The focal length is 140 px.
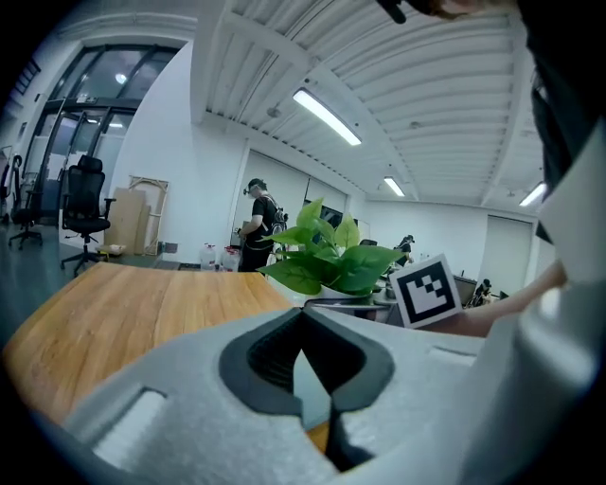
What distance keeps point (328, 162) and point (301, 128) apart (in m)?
1.383

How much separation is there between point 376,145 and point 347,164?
1114mm

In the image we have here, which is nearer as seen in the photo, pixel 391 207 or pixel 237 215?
pixel 237 215

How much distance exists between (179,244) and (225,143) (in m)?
2.096

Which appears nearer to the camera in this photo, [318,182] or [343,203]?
[318,182]

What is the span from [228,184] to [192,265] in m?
1.723

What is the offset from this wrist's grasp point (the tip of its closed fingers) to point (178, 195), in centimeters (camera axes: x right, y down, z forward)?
(-218.3, -83.4, 185.1)

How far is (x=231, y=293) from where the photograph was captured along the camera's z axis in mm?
606

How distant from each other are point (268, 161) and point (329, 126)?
5.238ft

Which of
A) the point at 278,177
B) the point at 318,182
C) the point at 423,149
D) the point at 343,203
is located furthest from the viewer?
the point at 343,203

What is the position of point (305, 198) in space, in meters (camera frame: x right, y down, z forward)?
(0.056, -1.168, 3.879)

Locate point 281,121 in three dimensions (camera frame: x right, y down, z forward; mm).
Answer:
(-391, -2152, 2134)

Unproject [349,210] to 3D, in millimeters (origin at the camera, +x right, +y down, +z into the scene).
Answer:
(1622, -1033, 4790)

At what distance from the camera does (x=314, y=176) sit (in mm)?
3670

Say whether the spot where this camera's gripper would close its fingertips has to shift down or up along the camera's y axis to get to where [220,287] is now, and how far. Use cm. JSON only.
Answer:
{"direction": "down", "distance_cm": 17.9}

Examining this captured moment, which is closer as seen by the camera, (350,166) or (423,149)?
(423,149)

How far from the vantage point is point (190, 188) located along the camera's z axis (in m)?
2.075

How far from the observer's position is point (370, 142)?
218.2 centimetres

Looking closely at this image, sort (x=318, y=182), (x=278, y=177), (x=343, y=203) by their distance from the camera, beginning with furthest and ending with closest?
(x=343, y=203) → (x=318, y=182) → (x=278, y=177)

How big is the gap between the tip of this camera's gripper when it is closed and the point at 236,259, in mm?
2513

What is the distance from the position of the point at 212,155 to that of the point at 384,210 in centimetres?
529.6

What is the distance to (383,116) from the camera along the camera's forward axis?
4.903 ft

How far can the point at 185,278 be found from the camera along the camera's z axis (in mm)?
599

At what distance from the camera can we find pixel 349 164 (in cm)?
326.4

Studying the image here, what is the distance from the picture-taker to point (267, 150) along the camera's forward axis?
275.7 centimetres

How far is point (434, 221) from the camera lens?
3.441 m

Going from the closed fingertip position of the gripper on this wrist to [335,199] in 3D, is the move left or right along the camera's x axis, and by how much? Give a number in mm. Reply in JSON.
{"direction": "right", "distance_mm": 1073}
